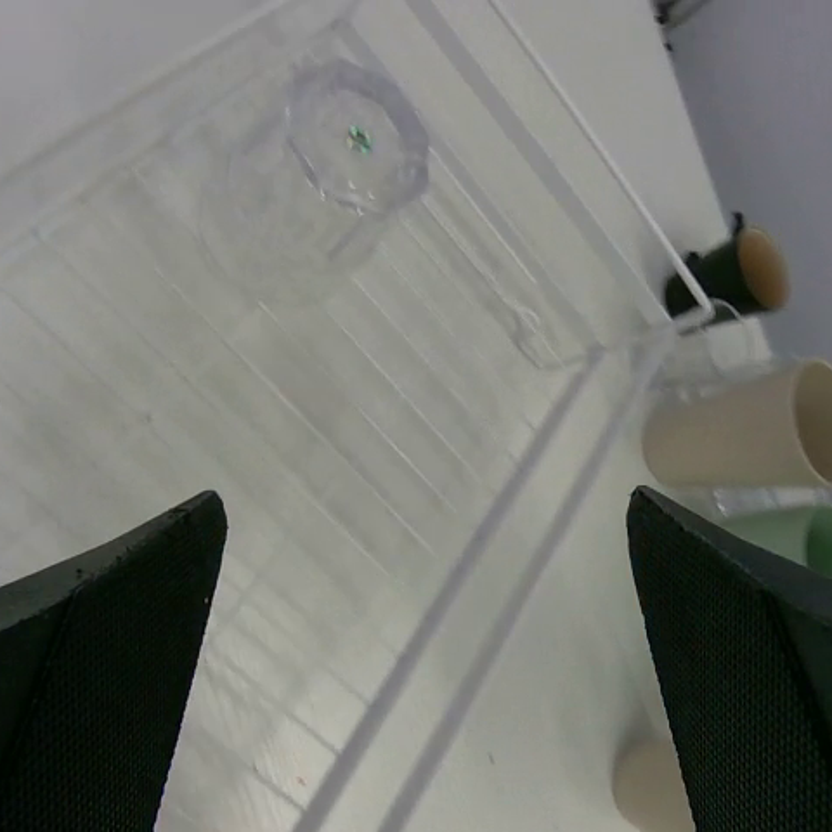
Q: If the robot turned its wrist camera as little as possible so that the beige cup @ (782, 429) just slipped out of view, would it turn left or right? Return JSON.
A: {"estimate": "left"}
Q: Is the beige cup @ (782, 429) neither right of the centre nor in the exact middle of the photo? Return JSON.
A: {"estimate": "no"}
